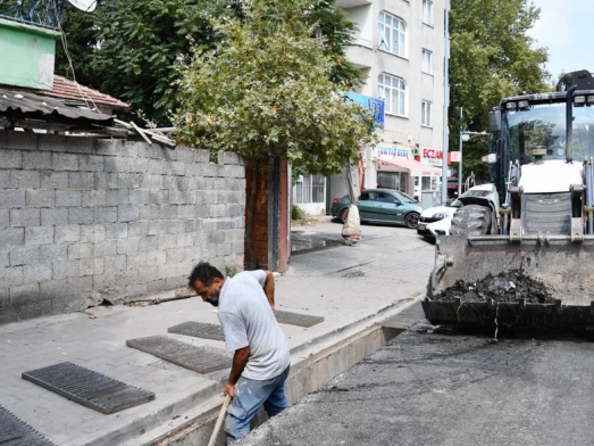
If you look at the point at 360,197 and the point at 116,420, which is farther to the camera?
the point at 360,197

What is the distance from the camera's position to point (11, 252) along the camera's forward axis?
23.7ft

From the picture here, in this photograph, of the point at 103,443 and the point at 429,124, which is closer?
the point at 103,443

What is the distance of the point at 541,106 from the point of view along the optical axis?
879cm

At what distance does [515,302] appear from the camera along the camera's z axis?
21.8ft

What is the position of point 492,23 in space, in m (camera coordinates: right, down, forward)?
(13.33, -13.60, 41.61)

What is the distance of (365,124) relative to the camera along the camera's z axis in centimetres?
1201

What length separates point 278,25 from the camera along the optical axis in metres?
11.6

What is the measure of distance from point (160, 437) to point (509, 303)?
399 centimetres

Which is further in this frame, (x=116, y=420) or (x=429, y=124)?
(x=429, y=124)

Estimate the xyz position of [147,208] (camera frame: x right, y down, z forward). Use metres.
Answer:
(-2.22, -0.21, 9.03)

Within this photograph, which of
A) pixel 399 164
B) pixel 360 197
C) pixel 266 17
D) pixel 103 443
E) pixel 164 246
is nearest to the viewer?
pixel 103 443

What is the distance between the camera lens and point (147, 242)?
29.7 feet

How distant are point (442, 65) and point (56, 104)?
30686 mm

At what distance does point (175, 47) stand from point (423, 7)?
21.4m

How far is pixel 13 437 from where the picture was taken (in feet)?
13.6

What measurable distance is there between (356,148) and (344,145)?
496 millimetres

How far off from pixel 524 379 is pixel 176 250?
5703mm

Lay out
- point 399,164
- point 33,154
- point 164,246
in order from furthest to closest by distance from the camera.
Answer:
point 399,164 → point 164,246 → point 33,154

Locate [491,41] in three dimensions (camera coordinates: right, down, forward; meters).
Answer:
(13.52, -12.61, 42.46)

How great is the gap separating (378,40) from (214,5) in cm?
1486

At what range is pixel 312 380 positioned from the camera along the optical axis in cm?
663

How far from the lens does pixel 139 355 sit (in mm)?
6243
